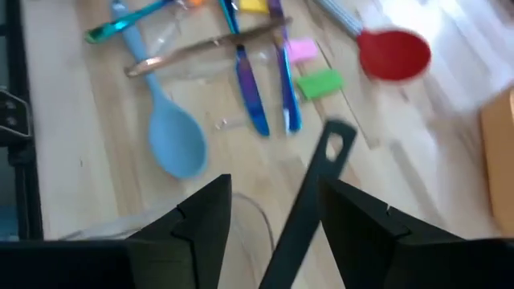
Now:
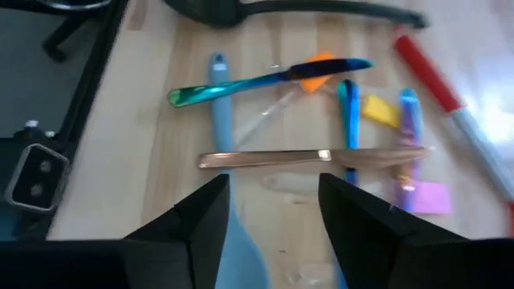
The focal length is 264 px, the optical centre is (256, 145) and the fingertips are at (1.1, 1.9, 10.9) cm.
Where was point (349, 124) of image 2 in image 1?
[232, 18]
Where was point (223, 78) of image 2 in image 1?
[124, 13]
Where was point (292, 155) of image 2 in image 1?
[195, 49]
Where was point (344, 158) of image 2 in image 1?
[233, 40]
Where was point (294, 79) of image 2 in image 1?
out of view
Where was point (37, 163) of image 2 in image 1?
[3, 101]
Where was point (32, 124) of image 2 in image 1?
out of view
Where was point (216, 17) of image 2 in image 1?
out of view
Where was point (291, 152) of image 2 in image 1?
[193, 47]
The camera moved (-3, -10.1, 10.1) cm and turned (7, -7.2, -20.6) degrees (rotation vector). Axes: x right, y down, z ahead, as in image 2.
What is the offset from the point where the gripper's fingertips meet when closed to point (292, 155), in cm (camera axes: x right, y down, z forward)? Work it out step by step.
In image 1: (195, 49)
Lens distortion: small
Corrected for the turn = (195, 49) rotated by (-7, 7.2, 20.6) degrees = (260, 76)
Shift in y = 76 - 155 = -79 px
Pixels from centre = 76 - 145 = -69 px
Depth = (focal length · move down - pixels from centre · move ahead) / shift = (264 · (-10.1) - (-69) · 10.1) / (-79) = (-2666.4 - (-696.9)) / (-79) = -1969.5 / (-79) = 24.9 cm
Right of the camera = (x - centre x) · depth / focal length = (292 - 256) · 24.9 / 264 = 3.4 cm
Down from the camera = (y - centre y) · depth / focal length = (155 - 145) · 24.9 / 264 = 0.9 cm
Offset = (right, down, depth) - fingertips = (3.4, 0.9, 24.9) - (1.1, 1.9, 10.9) = (2.3, -1.0, 14.0) cm
If I closed now, would that point be between the fingertips? no
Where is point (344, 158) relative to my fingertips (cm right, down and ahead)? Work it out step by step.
In image 1: (233, 40)
Lens distortion: small
Corrected for the turn = (233, 40) rotated by (-7, 7.2, 20.6) degrees = (297, 79)
Shift in y = 79 - 158 = -79 px
Pixels from centre = 79 - 145 = -66 px
Depth = (focal length · move down - pixels from centre · move ahead) / shift = (264 · (-10.1) - (-66) · 10.1) / (-79) = (-2666.4 - (-666.6)) / (-79) = -1999.8 / (-79) = 25.3 cm
Right of the camera = (x - centre x) · depth / focal length = (344 - 256) · 25.3 / 264 = 8.4 cm
Down from the camera = (y - centre y) · depth / focal length = (158 - 145) · 25.3 / 264 = 1.2 cm
Offset = (right, down, depth) - fingertips = (8.4, 1.2, 25.3) - (1.1, 1.9, 10.9) = (7.3, -0.7, 14.4) cm
If I closed now, would that point be between the fingertips? no
